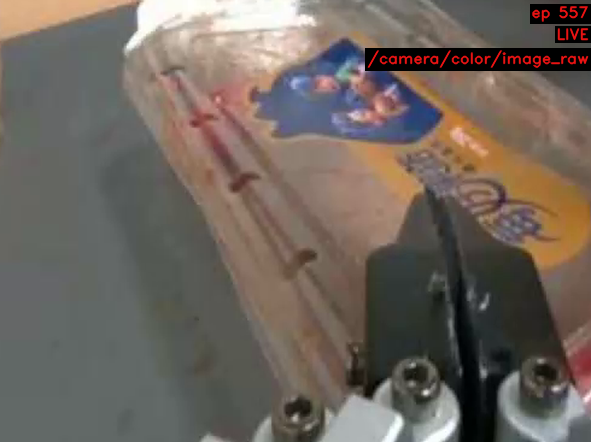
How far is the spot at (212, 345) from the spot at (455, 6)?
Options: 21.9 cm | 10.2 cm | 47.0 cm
21.9 cm
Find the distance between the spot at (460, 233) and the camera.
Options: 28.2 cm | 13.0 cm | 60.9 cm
13.0 cm
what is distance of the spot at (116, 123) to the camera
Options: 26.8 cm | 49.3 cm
26.8 cm
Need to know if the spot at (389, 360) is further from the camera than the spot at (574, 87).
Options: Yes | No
No
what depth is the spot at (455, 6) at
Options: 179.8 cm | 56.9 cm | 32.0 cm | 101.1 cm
32.0 cm
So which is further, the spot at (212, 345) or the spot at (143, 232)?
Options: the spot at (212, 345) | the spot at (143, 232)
the spot at (143, 232)
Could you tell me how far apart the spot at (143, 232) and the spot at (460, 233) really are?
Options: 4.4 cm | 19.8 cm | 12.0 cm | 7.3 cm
12.0 cm
